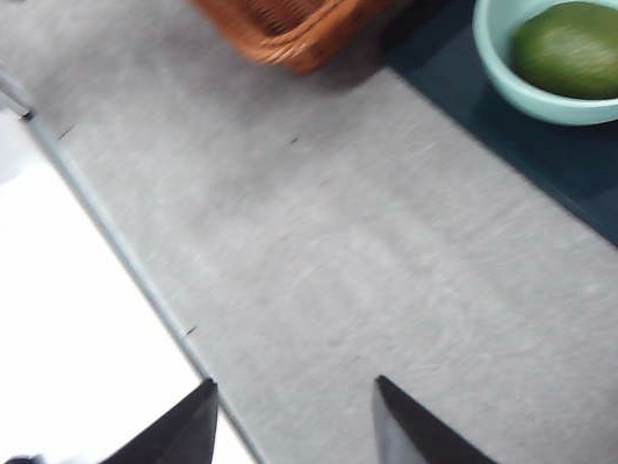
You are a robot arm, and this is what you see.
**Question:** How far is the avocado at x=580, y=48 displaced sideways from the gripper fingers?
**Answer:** Right 156 mm.

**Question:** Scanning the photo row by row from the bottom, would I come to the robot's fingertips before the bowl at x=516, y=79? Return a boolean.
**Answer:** True.

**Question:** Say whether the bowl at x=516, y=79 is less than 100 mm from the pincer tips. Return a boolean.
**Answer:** False

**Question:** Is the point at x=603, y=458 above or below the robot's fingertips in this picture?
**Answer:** Below.

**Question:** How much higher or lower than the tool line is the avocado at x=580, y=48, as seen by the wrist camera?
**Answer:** Up 81 mm.

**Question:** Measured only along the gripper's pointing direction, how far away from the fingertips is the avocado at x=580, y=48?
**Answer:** Approximately 205 mm.

